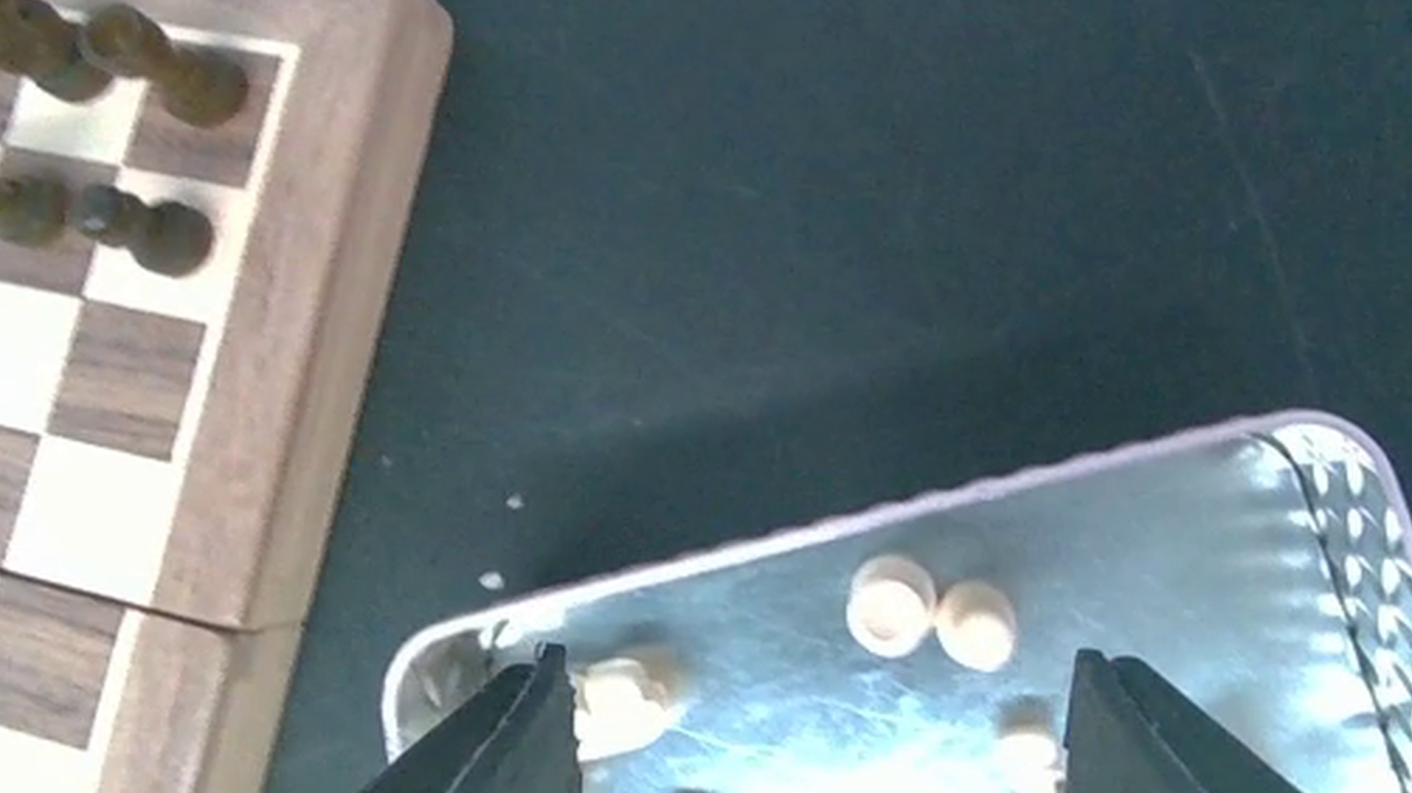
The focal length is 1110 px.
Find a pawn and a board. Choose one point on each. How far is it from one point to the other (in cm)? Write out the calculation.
Pawn: at (167, 234), depth ≈ 22.2 cm
Board: at (130, 434), depth ≈ 22.6 cm
Gap across the image ≈ 4.2 cm
Depth gap = 22.6 - 22.2 = 0.4 cm
Straight-line distance = √(gap across the image² + depth gap²) = √(4.2² + 0.4²) = 4.2 cm
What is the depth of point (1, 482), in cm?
22.8
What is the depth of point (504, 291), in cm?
24.6
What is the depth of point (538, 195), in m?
0.248
